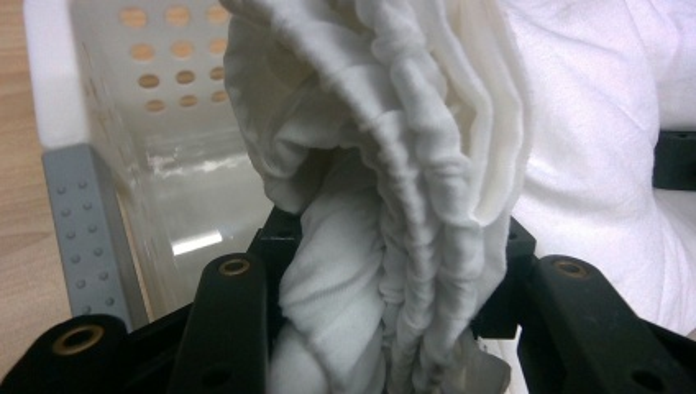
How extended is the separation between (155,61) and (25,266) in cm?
9.9

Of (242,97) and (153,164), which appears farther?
(153,164)

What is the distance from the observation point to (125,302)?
0.255 ft

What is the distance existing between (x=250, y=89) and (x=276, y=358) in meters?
0.055

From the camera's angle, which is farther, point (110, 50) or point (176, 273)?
point (176, 273)

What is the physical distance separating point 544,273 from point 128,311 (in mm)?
86

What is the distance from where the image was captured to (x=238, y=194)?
18.3 centimetres

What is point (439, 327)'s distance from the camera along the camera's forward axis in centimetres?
7.1

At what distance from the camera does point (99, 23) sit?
0.124 m

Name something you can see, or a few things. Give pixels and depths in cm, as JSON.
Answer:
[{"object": "grey corner post", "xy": [81, 222], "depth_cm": 8.2}]

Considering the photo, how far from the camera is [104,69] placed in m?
0.137

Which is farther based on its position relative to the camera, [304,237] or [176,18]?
[176,18]

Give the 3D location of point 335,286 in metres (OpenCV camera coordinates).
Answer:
(-0.002, 0.018, 0.071)

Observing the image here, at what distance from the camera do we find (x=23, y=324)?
5.33 inches

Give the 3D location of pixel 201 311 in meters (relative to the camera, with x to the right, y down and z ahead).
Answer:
(-0.025, 0.019, 0.060)

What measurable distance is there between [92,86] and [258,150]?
0.069m

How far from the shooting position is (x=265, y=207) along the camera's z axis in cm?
18.5

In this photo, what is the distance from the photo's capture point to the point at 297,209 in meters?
0.089
